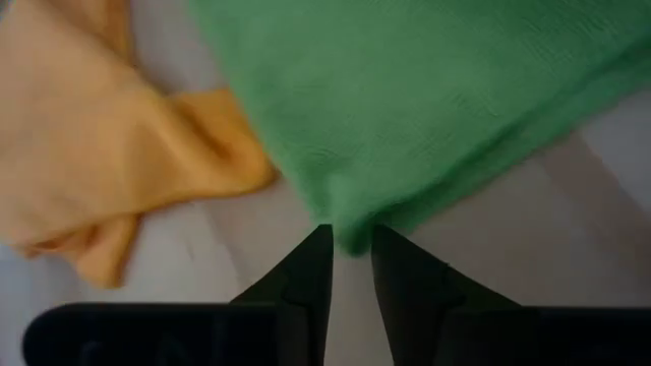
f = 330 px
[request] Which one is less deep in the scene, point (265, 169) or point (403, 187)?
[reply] Point (403, 187)
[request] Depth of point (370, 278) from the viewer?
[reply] About 11.8 cm
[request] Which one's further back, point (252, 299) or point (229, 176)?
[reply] Point (229, 176)
